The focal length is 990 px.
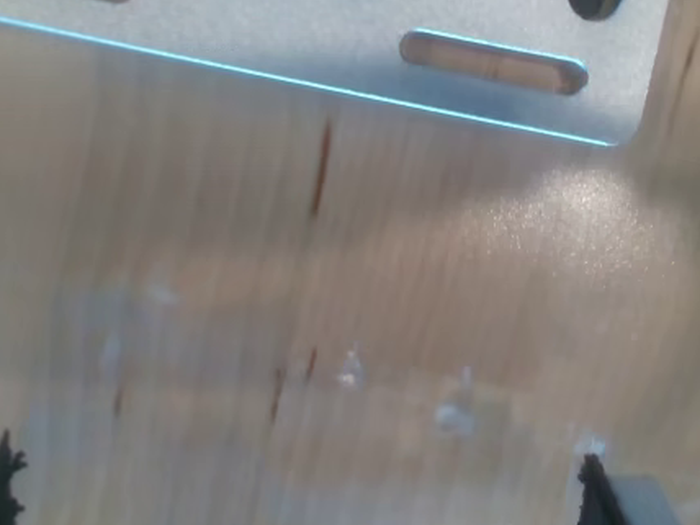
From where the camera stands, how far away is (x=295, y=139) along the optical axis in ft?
0.54

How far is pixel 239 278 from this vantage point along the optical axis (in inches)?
6.56

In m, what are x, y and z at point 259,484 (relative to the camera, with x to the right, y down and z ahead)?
(-0.016, 0.038, 0.172)

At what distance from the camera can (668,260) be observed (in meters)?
0.17

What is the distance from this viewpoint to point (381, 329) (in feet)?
0.55

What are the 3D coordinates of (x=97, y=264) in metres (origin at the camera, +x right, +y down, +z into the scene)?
(-0.042, 0.000, 0.165)

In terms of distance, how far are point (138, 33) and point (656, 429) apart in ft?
0.36

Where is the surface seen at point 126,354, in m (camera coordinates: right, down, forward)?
(-0.038, 0.016, 0.168)

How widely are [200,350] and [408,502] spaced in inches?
1.74

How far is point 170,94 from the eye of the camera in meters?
0.16

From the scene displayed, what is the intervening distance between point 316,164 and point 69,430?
0.203 ft

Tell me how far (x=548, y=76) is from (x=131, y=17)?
68 mm

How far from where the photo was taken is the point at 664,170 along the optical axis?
0.17 meters

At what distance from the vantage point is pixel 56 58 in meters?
0.16

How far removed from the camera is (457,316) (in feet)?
0.56

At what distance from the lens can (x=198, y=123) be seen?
16.2 cm

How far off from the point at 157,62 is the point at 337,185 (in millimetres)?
36
